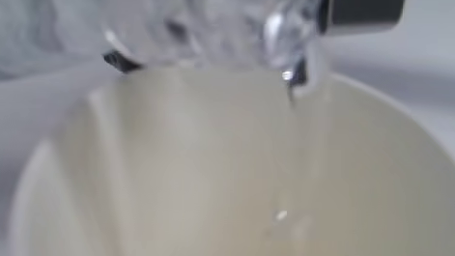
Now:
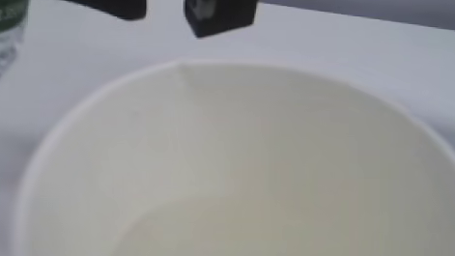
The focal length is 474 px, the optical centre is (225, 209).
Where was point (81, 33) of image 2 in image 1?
out of view
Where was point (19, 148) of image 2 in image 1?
out of view
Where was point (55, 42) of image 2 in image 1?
out of view
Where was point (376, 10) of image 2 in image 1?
out of view
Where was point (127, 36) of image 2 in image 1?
out of view
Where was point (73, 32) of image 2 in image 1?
out of view
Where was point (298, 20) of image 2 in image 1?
out of view
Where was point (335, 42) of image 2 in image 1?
out of view
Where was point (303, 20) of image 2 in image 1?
out of view
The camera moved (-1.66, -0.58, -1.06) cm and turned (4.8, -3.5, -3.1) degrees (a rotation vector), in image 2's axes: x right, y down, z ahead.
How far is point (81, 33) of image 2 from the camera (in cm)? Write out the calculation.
In image 1: out of view, so can't triangulate
Estimated depth ≈ 47.5 cm
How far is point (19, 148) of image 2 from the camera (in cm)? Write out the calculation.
In image 1: out of view, so can't triangulate
Estimated depth ≈ 31.7 cm
